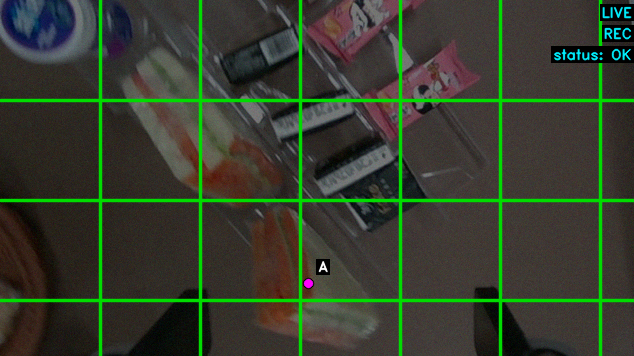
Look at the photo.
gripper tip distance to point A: 0.167 m
